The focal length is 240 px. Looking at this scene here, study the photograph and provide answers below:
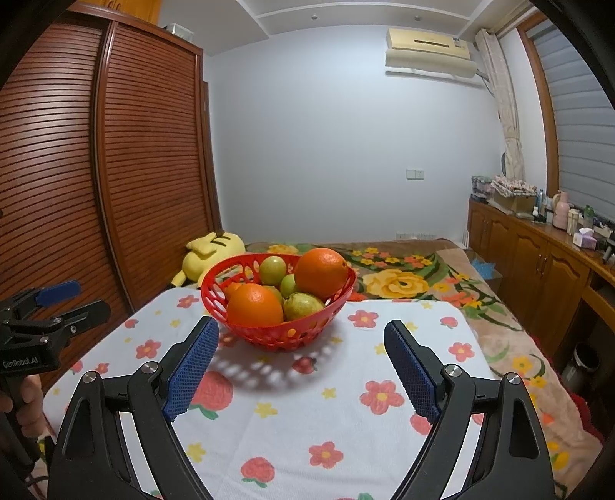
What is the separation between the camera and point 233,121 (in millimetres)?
2024

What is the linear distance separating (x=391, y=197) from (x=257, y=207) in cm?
130.1

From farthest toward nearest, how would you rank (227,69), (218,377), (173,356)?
(227,69), (218,377), (173,356)

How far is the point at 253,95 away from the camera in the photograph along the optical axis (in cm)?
188.3

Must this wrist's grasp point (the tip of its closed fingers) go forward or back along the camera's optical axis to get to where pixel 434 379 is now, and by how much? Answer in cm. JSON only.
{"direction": "back", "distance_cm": 6.4}

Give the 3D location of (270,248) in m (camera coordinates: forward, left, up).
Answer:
(1.511, 0.200, 0.043)

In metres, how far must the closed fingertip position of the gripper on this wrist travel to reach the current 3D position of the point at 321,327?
0.188

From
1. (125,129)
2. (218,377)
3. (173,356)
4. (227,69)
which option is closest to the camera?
(173,356)

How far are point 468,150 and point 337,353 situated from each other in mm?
2305

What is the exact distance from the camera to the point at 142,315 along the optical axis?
43.0 cm

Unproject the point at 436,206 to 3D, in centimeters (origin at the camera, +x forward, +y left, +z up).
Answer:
(194.6, -127.1, 45.5)

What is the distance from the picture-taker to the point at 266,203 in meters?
2.293

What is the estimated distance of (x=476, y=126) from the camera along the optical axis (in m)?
1.530

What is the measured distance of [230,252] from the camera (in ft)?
3.983

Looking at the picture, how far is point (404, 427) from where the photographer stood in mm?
194

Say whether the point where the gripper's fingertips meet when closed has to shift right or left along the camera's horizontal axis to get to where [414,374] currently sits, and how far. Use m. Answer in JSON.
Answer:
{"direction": "right", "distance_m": 0.043}

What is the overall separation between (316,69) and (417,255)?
1827 millimetres

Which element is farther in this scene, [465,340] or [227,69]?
[227,69]

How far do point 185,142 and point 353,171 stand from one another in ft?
4.758

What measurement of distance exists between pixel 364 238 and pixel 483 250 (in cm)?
115.2

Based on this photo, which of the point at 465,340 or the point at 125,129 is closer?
the point at 465,340

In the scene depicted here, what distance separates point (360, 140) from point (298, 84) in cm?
78.3

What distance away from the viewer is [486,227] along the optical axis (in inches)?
60.32

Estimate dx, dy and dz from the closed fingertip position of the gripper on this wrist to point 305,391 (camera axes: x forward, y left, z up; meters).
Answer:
(0.138, -0.005, -0.137)

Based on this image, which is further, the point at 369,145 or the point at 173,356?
the point at 369,145

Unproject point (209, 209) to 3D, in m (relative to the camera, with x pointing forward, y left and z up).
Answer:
(1.337, 0.552, 0.272)

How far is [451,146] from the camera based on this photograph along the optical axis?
1.691 meters
